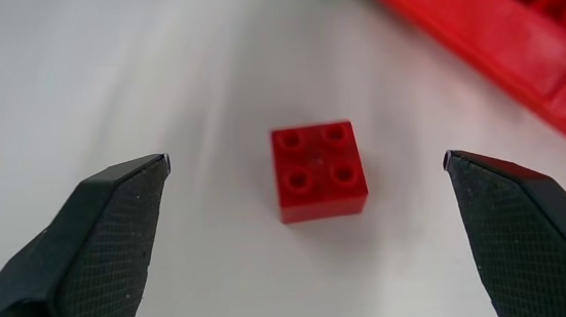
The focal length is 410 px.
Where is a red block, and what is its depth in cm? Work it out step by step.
Position in the image: (319, 174)
Edge pixels: (313, 126), (326, 216)
Size in pixels = √((326 − 313)² + (216 − 126)²) = 91 px
True size ≈ 3.4 cm
Depth = focal length × true size / size in pixels = 410 × 3.4 / 91 = 15.3 cm
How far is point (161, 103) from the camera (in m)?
0.192
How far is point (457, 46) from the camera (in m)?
0.163
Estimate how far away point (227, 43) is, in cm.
20.7
